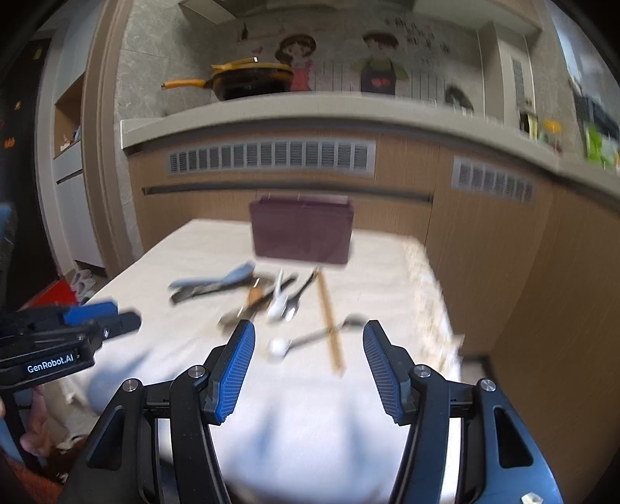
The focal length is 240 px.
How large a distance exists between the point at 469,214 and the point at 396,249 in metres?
0.237

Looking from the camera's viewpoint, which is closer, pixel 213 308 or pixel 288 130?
pixel 213 308

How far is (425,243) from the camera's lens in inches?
21.70

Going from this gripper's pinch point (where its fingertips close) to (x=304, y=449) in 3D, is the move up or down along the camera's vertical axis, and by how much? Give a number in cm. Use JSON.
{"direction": "down", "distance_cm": 11.7}

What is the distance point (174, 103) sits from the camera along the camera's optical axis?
2.357 ft

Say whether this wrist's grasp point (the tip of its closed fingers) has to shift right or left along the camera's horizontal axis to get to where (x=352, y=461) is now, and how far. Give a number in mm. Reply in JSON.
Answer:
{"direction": "right", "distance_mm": 34}

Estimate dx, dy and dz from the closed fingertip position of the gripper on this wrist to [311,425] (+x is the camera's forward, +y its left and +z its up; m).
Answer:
(0.044, -0.001, -0.106)

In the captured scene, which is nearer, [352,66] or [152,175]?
[152,175]

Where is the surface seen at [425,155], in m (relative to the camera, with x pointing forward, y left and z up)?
(0.458, -0.265, 0.245)

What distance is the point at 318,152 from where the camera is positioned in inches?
19.93

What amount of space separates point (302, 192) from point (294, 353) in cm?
41.3

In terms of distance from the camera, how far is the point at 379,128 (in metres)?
0.453

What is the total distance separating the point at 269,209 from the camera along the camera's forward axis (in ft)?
1.294

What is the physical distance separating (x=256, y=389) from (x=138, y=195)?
783mm

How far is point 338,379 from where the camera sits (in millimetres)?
219

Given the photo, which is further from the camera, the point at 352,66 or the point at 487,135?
the point at 352,66

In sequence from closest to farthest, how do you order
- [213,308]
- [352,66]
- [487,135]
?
[213,308] → [487,135] → [352,66]

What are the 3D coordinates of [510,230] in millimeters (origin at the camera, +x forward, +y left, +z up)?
(475, -552, 89)

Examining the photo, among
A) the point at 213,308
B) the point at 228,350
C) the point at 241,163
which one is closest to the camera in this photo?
the point at 228,350

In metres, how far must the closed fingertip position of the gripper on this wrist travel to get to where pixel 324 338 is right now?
0.152

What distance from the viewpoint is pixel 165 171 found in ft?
1.942

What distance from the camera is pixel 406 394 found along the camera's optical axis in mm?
66

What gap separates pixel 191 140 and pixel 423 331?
686mm

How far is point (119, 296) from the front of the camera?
320 millimetres

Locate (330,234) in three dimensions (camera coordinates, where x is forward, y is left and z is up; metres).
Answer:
(0.394, -0.036, 0.048)

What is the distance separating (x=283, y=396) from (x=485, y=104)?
131.2 cm

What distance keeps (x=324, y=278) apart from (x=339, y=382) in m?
0.196
